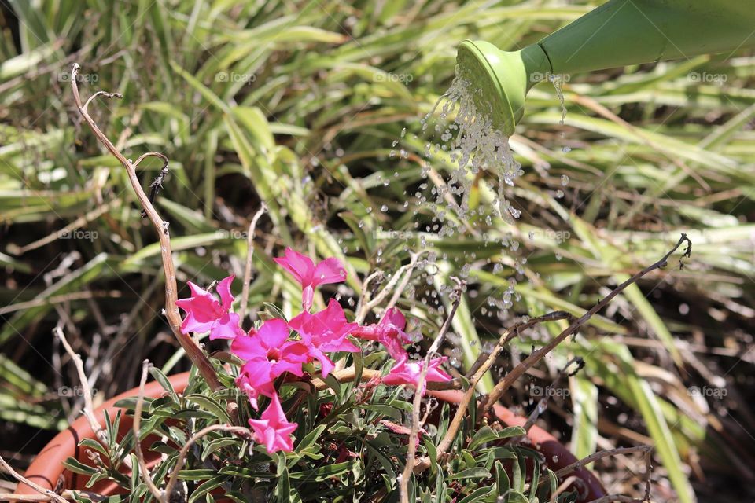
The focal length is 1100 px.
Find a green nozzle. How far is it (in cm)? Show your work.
Pixel: (500, 79)
Endpoints: (475, 41), (523, 113)
Size in the image = √((523 - 475)² + (113 - 41)²) = 87 px
True size ≈ 5.9 cm
Depth = focal length · true size / size in the image = 1100 · 5.9 / 87 = 74.6 cm
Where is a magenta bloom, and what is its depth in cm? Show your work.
Pixel: (325, 333)
Endpoints: (318, 312), (332, 369)
Size in the image = √((332 - 318)² + (369 - 312)²) = 59 px
True size ≈ 3.7 cm
Depth = focal length · true size / size in the image = 1100 · 3.7 / 59 = 69.0 cm
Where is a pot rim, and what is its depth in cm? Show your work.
Pixel: (179, 381)
Endpoints: (52, 442), (594, 475)
Size in the image = √((594 - 52)² + (475 - 442)²) = 543 px
True size ≈ 40.0 cm
Depth = focal length · true size / size in the image = 1100 · 40.0 / 543 = 81.0 cm
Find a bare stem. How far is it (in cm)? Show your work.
Pixel: (160, 231)
Endpoints: (75, 64), (215, 389)
Size in the image = √((215 - 75)² + (389 - 64)²) = 354 px
True size ≈ 23.0 cm
Depth = focal length · true size / size in the image = 1100 · 23.0 / 354 = 71.5 cm
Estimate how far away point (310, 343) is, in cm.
68.9
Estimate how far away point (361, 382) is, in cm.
76.7
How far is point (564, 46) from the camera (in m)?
0.751
